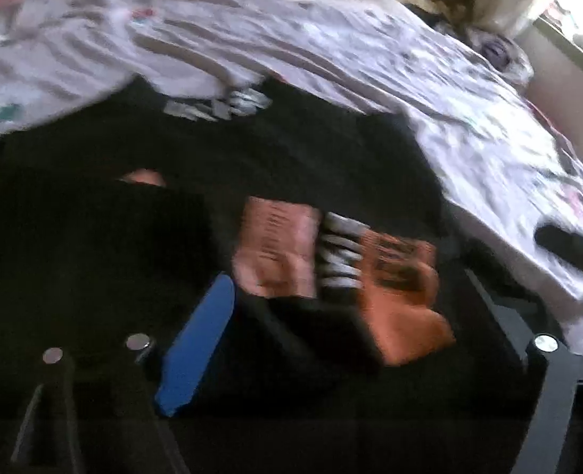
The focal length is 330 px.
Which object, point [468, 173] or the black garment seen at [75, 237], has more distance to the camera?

Point [468, 173] lies farther out.

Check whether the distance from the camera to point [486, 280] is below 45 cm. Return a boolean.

true

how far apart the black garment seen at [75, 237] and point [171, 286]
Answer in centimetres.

The distance is about 6.5 cm.

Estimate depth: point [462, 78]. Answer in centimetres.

Roughly 51.2 cm.

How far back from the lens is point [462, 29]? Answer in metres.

Its depth is about 1.329 m.

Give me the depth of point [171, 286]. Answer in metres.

0.163 m from the camera.

